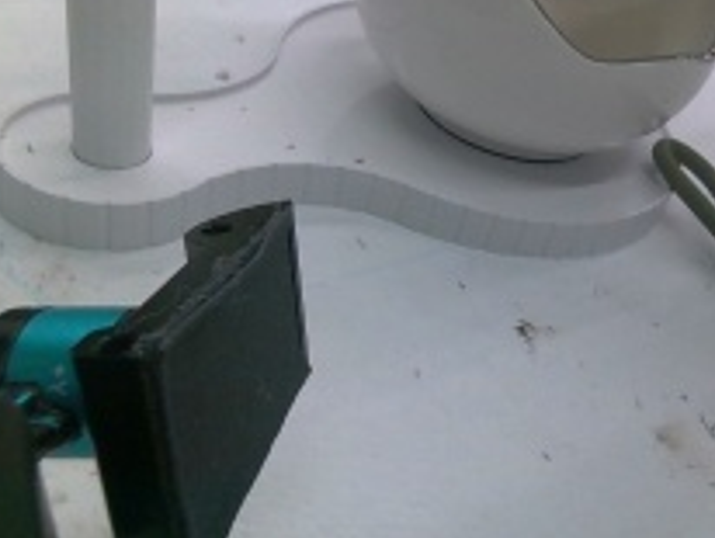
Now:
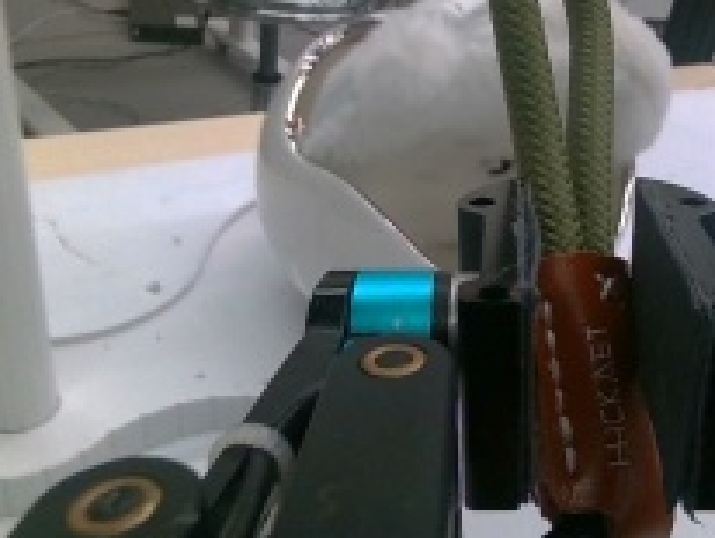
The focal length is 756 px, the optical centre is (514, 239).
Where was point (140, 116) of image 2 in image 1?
hidden
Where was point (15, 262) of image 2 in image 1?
out of view
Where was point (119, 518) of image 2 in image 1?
on the gripper
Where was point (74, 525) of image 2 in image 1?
on the gripper
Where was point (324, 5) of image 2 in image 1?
out of view
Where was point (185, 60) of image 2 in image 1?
out of view
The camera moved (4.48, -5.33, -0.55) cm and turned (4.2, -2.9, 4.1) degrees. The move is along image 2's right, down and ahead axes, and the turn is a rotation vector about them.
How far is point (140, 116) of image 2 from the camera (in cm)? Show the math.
Same point in image 1: hidden, so can't triangulate
Depth ≈ 168.0 cm
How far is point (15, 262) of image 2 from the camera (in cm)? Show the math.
Same point in image 1: out of view, so can't triangulate
Depth ≈ 19.5 cm
